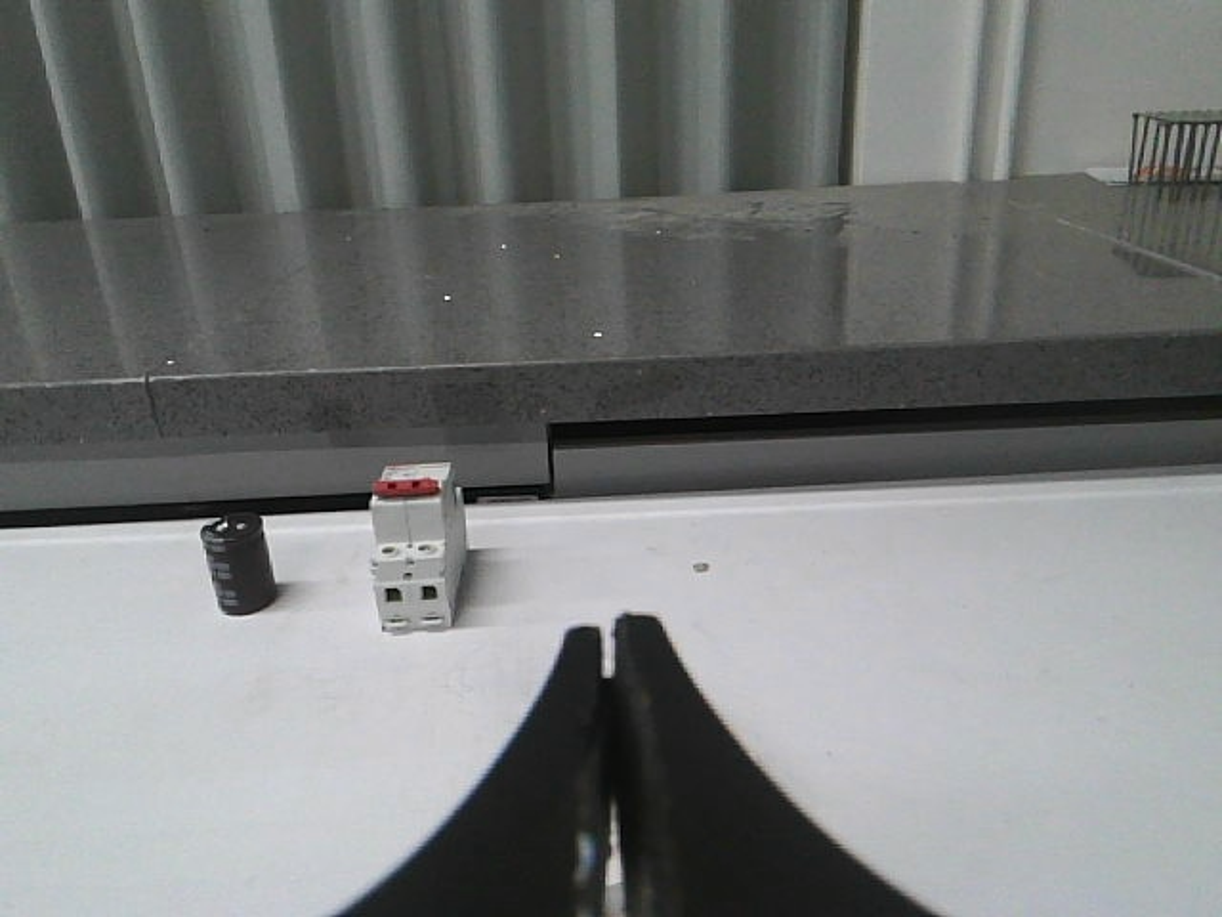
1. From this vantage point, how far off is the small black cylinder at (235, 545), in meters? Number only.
0.476
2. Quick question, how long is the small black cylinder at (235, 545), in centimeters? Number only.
5.0
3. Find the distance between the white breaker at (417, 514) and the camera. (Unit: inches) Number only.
18.0
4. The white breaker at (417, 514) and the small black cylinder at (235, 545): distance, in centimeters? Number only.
9.8
